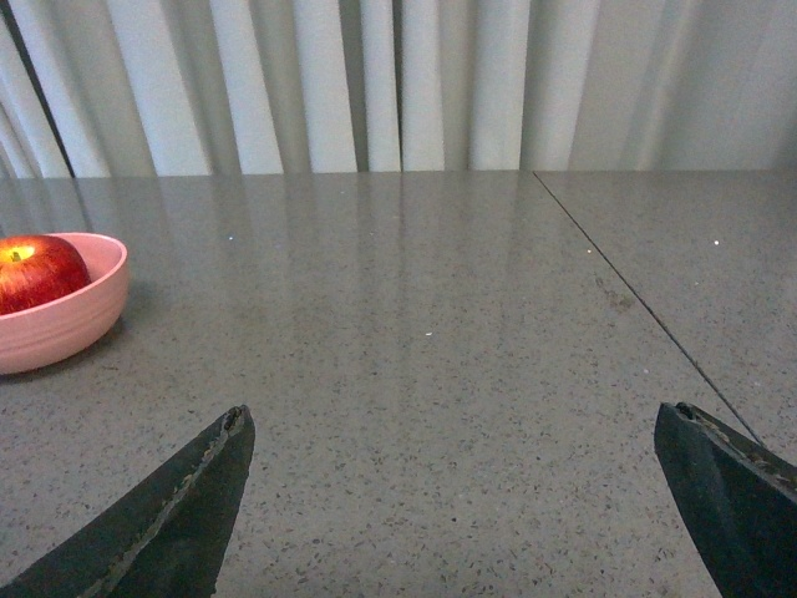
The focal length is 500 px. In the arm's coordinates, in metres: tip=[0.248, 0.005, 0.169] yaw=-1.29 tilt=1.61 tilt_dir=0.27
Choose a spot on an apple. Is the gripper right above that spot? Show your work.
Apple: at (42, 268)
Going straight down, the gripper lands: below the image
Gap right in the image ≈ -0.249 m
Gap up in the image ≈ 0.226 m
Image right, in the arm's axes = (cos(yaw), sin(yaw)) = (cos(-1.29), sin(-1.29)) = (0.277, -0.961)
Image up, in the arm's axes = (-sin(yaw), cos(yaw)) = (0.961, 0.277)
Move = gap right × image right + gap up × image up = -0.249 × (0.277, -0.961) + 0.226 × (0.961, 0.277) = (0.148, 0.302) m
Target = tip + move = (0.248, 0.005) + (0.148, 0.302) = (0.396, 0.307) m
Distance to move = √(0.148² + 0.302²) = 0.336 m
Lined up (within 0.02 m)? 0.336 ≥ 0.02, so no
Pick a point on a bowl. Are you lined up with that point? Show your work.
Bowl: at (42, 335)
Going straight down, the gripper lands: below the image
Gap right in the image ≈ -0.222 m
Gap up in the image ≈ 0.172 m
Image right, in the arm's axes = (cos(yaw), sin(yaw)) = (cos(-1.29), sin(-1.29)) = (0.277, -0.961)
Image up, in the arm's axes = (-sin(yaw), cos(yaw)) = (0.961, 0.277)
Move = gap right × image right + gap up × image up = -0.222 × (0.277, -0.961) + 0.172 × (0.961, 0.277) = (0.104, 0.261) m
Target = tip + move = (0.248, 0.005) + (0.104, 0.261) = (0.352, 0.266) m
Distance to move = √(0.104² + 0.261²) = 0.281 m
Lined up (within 0.02 m)? 0.281 ≥ 0.02, so no
